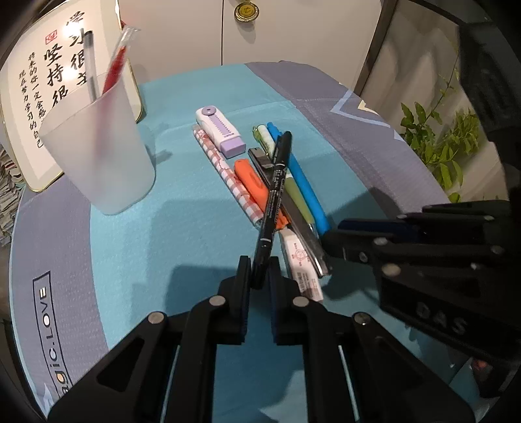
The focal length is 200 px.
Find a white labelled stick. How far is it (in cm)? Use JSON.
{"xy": [301, 264], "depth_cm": 12.3}
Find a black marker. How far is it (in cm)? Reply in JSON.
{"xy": [277, 182], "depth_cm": 14.1}
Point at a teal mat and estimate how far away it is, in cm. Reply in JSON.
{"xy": [182, 234], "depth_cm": 13.5}
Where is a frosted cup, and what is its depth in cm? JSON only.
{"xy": [107, 156], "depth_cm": 9.7}
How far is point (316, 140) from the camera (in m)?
0.201
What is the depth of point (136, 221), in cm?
13.6
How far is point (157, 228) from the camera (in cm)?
13.5
